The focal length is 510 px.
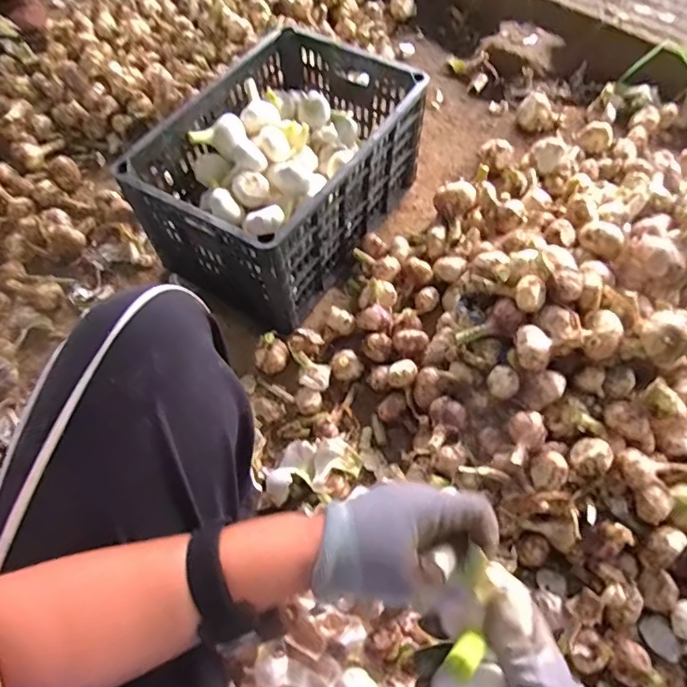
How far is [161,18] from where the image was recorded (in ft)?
4.05

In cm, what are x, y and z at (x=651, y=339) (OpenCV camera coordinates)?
(40.6, -0.6, 66.6)

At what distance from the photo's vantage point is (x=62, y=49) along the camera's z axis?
1153mm

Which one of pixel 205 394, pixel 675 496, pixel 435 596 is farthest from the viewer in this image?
pixel 675 496

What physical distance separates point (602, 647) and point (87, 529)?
634mm

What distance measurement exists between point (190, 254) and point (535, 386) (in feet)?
1.91

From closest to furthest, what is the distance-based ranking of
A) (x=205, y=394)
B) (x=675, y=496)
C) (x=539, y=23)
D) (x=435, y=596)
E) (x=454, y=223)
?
(x=435, y=596), (x=205, y=394), (x=675, y=496), (x=454, y=223), (x=539, y=23)

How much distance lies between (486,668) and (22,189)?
1.10 metres

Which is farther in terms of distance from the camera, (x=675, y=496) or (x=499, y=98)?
(x=499, y=98)

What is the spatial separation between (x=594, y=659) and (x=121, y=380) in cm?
66.1

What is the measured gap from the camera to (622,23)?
1.13m

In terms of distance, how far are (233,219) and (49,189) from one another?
452mm

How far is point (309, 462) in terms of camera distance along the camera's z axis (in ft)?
2.39

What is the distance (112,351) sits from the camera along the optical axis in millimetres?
376

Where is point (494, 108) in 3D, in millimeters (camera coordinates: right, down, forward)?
(342, -533, 1143)

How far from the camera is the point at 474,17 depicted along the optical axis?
1244 millimetres

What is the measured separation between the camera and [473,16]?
1.25 metres

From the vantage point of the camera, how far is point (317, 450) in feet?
2.40

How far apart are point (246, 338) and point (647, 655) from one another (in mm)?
734

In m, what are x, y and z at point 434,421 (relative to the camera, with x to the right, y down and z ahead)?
(0.132, 0.112, 0.729)

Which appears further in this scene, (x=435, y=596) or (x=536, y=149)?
(x=536, y=149)

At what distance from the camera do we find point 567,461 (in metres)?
0.66

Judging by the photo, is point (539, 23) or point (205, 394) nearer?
point (205, 394)
